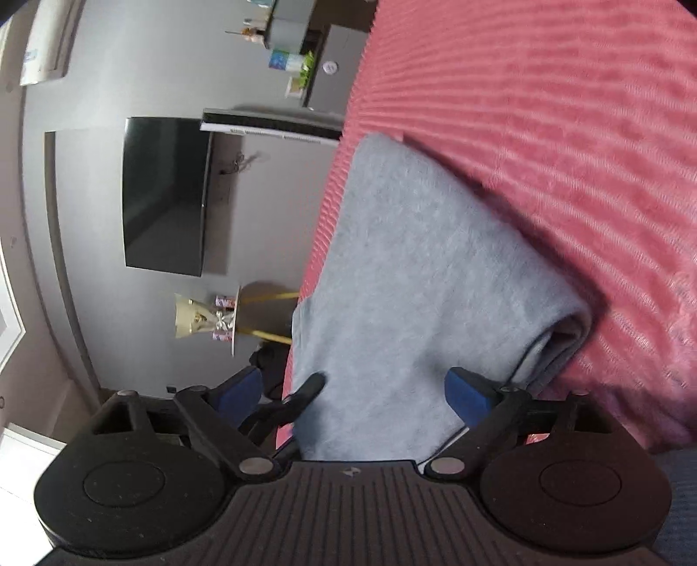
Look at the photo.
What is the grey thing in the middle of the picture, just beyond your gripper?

A folded grey cloth.

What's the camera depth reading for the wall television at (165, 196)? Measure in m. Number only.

1.70

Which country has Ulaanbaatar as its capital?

Ulaanbaatar is the capital of Mongolia.

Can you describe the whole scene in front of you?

My black gripper with blue pads is over a bed with a ribbed red cover, and a folded grey cloth lies on it. The view is tilted, and the room behind has pale walls with a dark television, a small table with a lamp-like object, and some furniture with small items on top.

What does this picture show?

It shows a gripper reaching toward a folded grey cloth on a red-covered bed in a room with a television on the wall.

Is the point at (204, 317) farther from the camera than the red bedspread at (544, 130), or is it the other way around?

point at (204, 317)

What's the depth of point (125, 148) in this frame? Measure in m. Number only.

1.47

